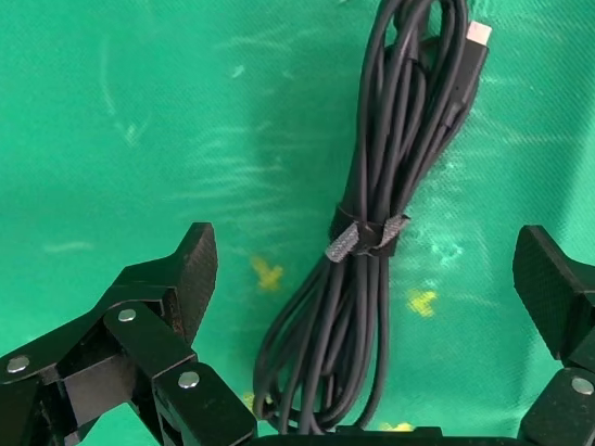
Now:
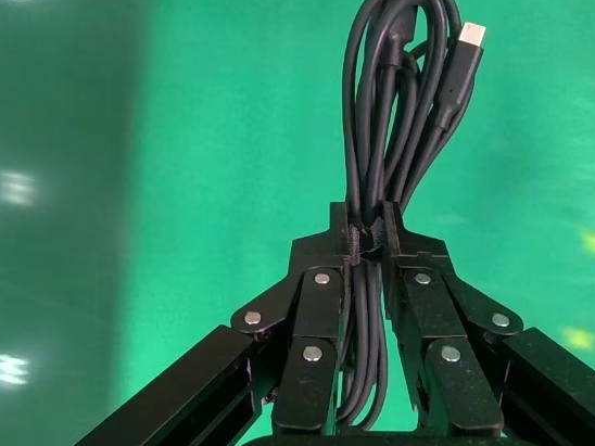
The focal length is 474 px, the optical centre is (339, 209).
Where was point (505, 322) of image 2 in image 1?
on the gripper
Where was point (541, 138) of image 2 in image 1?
[173, 119]
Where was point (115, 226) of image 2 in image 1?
out of view
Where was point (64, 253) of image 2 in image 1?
out of view
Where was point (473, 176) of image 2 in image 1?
[84, 177]
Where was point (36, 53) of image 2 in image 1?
out of view
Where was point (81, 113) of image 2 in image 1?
out of view
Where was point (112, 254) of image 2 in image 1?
out of view
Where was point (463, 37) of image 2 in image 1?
moved
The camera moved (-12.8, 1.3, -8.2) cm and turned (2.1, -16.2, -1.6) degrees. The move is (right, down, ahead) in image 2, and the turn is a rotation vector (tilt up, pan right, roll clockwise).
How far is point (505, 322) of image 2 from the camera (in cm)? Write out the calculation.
Match in image 1: it moves with the camera, so can't triangulate
Depth ≈ 10.6 cm
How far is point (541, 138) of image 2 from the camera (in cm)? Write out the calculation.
Match in image 1: (173, 119)
Lens distortion: small
Without the rotation = (173, 119) rotated by (-2.1, 16.2, 1.6) degrees = (316, 139)
Disparity in x = 316 − 541 = -225 px
Pixels from centre = 316 − 339 = -23 px
Depth = (focal length × move right − pixels from centre × move ahead) / disparity = (474 × (-12.8) − (-23) × (-8.2)) / (-225) = (-6067.2 − 188.6) / (-225) = -6255.8 / (-225) = 27.8 cm
